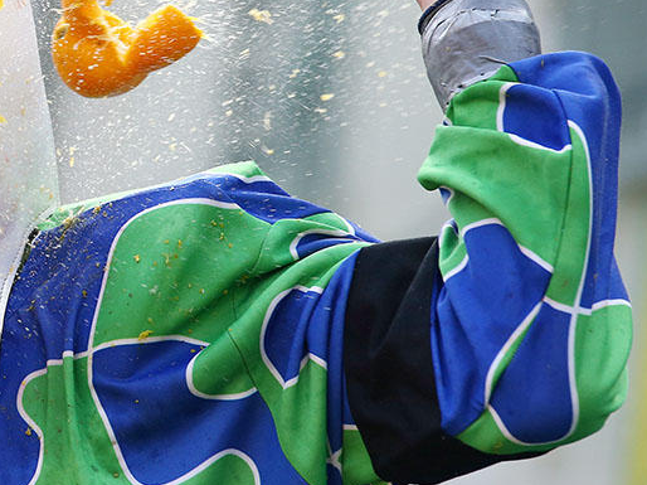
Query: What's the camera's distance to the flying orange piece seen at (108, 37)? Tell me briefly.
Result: Approximately 46.0in.
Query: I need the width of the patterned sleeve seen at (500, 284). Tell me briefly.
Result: It measures about 6.1in.
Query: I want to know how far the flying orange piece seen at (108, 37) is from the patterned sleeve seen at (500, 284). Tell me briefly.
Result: I get 13.7in.
